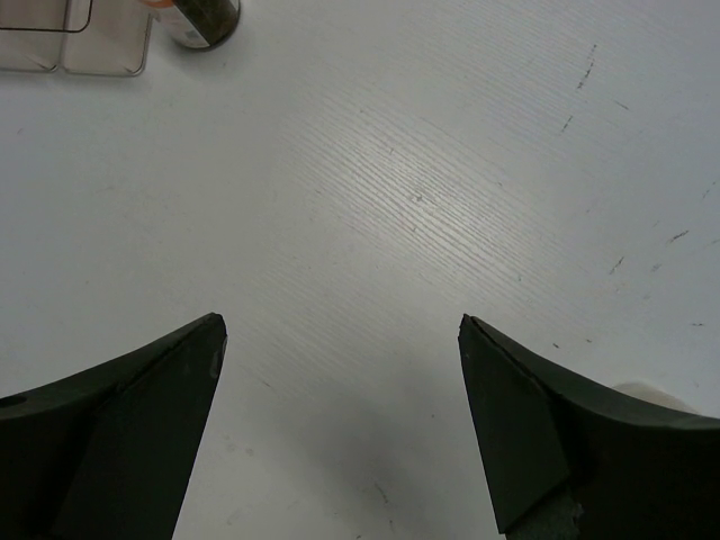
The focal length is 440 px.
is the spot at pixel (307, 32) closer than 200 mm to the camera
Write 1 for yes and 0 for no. 0
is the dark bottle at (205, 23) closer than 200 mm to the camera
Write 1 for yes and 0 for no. 0
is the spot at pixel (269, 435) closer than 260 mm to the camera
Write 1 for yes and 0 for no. 0
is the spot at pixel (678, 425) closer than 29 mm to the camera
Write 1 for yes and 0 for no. 0
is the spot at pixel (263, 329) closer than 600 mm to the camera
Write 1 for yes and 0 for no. 1
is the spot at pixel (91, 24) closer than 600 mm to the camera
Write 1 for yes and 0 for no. 1
